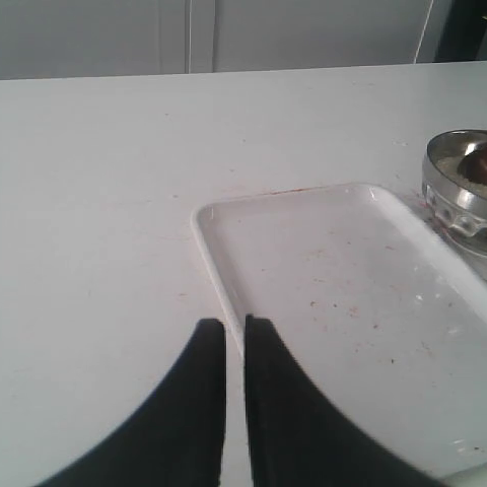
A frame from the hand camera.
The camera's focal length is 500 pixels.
(1) Relative to my gripper, is the bowl near column 478, row 223 on the left or the right?
Solution: Right
(2) whats the distance to the tray near column 361, row 304 from the gripper fingers
Solution: 30.4 cm
(3) How far back from the lens is the bowl near column 478, row 223?
Solution: 43.1 cm
